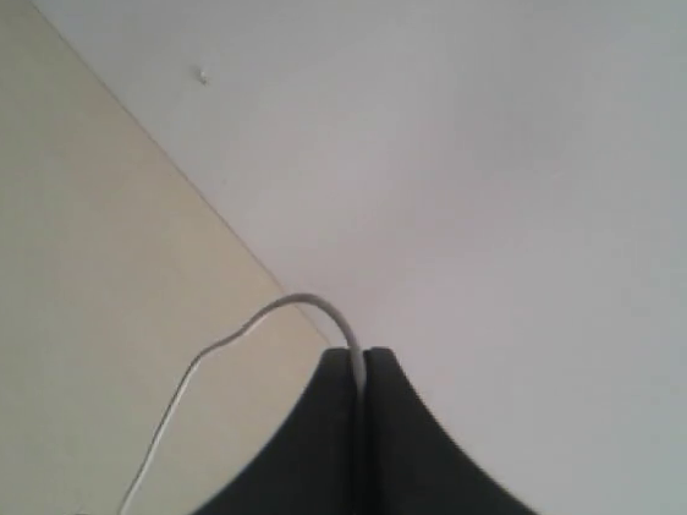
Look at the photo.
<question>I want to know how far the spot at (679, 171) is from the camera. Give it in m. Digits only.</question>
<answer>0.416</answer>
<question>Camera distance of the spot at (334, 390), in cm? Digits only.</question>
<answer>9.8</answer>
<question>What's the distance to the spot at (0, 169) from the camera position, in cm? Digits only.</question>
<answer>56.9</answer>
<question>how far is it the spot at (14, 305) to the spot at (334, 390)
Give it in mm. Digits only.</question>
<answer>509</answer>
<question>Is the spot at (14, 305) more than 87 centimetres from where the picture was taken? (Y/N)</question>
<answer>N</answer>
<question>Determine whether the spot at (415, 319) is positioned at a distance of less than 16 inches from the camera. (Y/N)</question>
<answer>N</answer>
